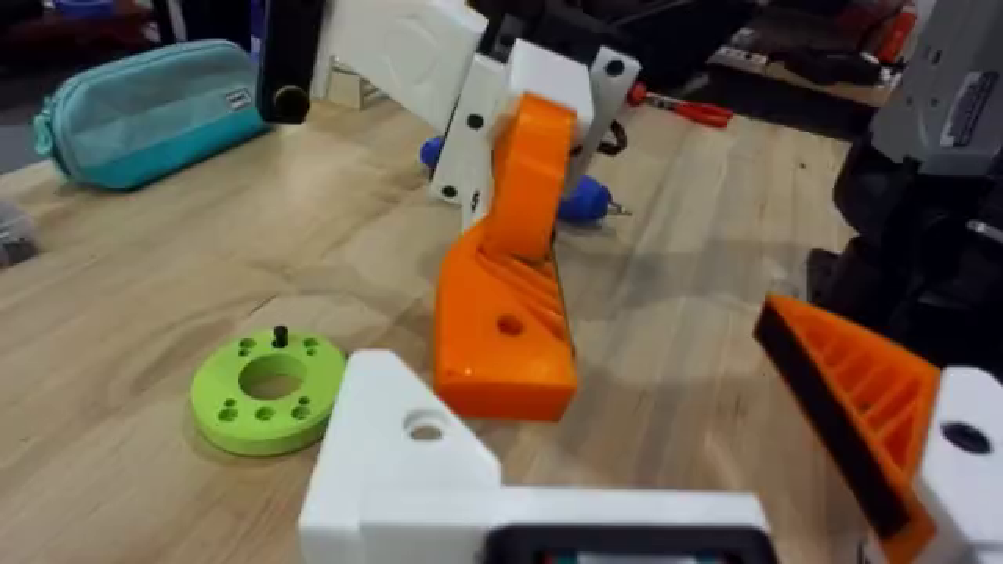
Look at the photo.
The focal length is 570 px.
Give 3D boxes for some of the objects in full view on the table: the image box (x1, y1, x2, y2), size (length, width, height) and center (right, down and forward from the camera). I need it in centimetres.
- green round disc: [190, 331, 345, 456], [8.2, 8.2, 2.1], [-13.9, 6.9, 34.2] cm

